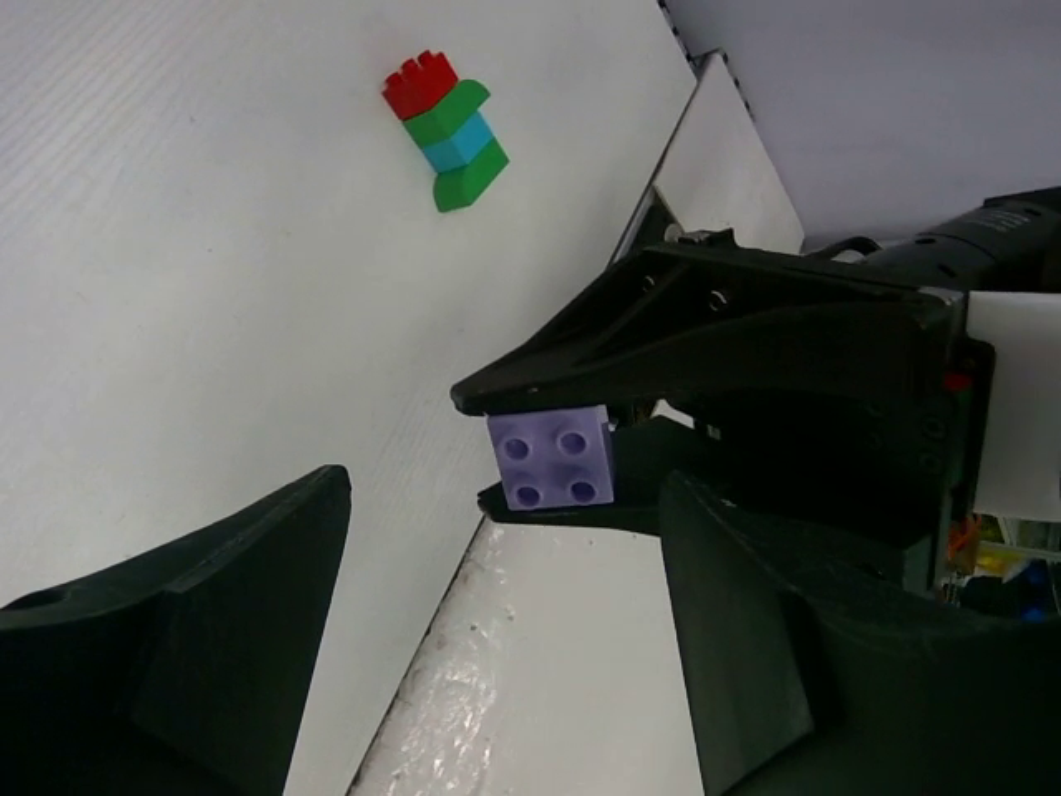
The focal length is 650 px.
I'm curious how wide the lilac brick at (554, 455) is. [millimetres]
32

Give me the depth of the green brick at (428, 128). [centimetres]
38.8

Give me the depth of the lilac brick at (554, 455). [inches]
7.2

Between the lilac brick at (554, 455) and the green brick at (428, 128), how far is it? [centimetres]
28.2

